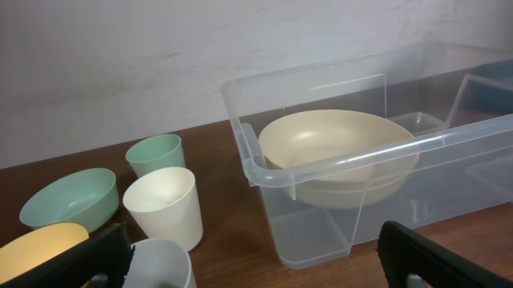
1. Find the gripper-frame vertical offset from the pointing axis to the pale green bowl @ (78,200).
7.5 inches down
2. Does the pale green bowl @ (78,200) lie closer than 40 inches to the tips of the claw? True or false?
true
